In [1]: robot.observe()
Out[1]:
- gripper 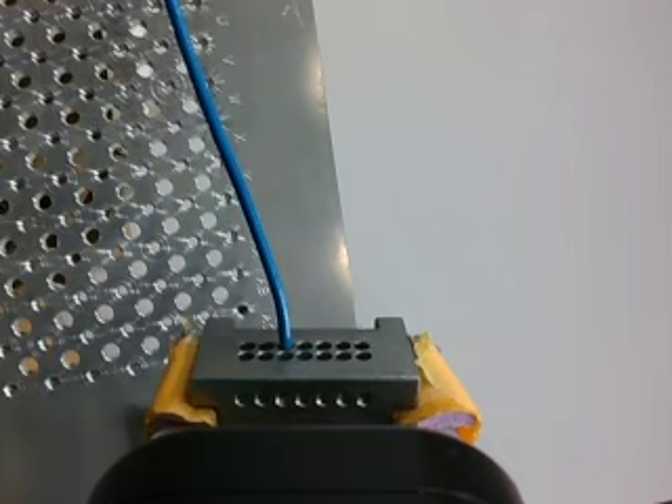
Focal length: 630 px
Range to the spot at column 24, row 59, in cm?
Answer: 30.7
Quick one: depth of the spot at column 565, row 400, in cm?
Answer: 42.5
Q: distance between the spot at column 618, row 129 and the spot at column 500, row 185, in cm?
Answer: 8.9
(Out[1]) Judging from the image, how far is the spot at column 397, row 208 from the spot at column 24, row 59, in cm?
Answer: 21.9
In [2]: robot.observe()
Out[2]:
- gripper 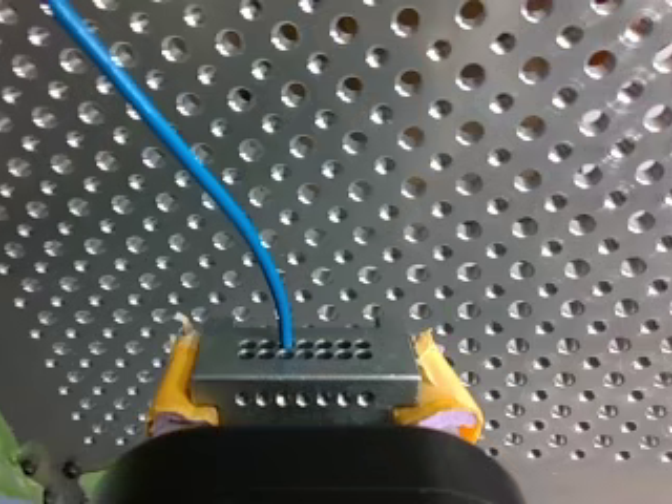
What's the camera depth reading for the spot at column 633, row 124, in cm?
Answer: 22.1
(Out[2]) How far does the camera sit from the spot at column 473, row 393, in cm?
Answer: 29.8
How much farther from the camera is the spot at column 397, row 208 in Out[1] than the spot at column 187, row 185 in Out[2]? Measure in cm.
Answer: 13.6
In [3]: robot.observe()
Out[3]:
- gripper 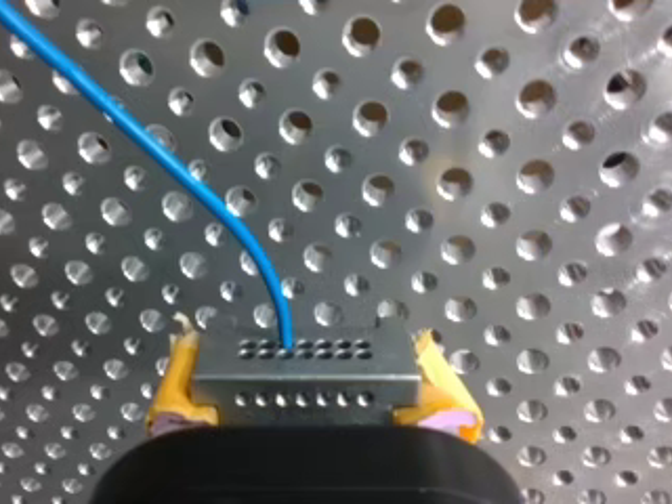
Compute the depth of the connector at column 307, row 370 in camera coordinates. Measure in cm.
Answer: 12.1
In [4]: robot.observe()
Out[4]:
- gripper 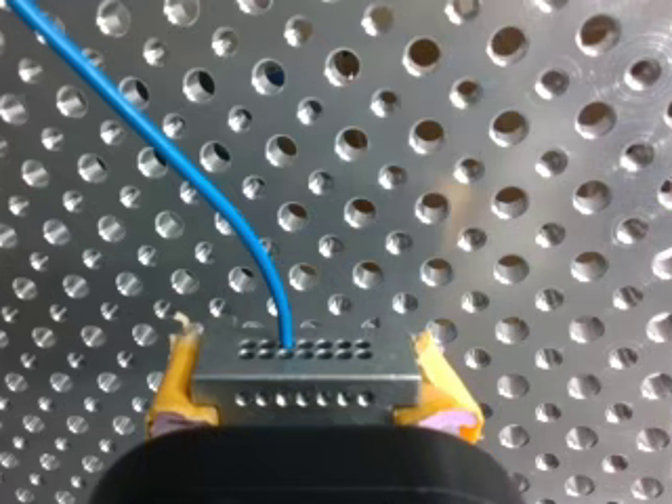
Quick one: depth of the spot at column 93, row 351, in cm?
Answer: 22.2
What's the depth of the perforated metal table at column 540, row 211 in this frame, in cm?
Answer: 17.4
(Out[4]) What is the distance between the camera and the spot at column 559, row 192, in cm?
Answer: 17.1
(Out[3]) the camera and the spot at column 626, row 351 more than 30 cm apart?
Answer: No.
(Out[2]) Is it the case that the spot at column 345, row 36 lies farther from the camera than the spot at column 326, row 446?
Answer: Yes.
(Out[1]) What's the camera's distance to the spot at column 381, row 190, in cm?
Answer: 38.6
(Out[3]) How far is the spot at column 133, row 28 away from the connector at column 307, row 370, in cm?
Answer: 10.2
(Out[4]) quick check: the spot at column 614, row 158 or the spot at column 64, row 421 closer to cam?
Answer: spot at column 614, row 158
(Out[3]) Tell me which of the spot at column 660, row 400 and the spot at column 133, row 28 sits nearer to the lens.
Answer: spot at column 133, row 28
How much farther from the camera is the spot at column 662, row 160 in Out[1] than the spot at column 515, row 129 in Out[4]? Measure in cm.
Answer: 26.6
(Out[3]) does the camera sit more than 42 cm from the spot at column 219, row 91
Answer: No.
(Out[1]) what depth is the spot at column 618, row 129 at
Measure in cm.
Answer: 42.6
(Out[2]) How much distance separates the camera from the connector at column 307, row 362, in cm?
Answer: 12.4
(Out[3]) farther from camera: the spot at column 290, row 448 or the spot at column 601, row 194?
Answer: spot at column 601, row 194
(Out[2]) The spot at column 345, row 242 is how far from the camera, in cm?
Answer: 25.9
